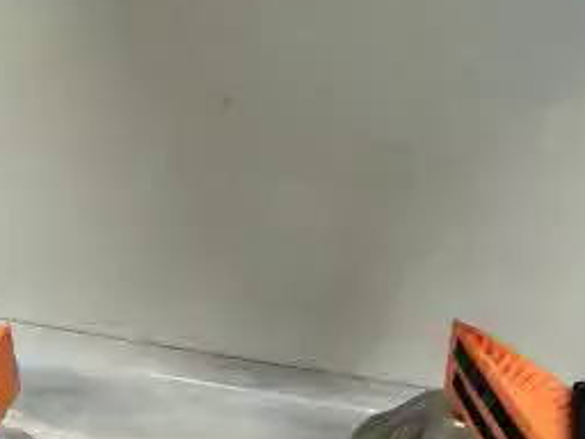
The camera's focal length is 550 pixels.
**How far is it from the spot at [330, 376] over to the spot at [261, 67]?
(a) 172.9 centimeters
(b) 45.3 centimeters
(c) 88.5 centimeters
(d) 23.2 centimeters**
d

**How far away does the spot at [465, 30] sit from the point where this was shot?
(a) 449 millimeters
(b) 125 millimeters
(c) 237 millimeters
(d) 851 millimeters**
c

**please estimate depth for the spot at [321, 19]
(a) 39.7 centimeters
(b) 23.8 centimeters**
b

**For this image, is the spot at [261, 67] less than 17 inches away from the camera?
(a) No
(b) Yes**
b

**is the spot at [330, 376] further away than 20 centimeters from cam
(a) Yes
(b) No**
a

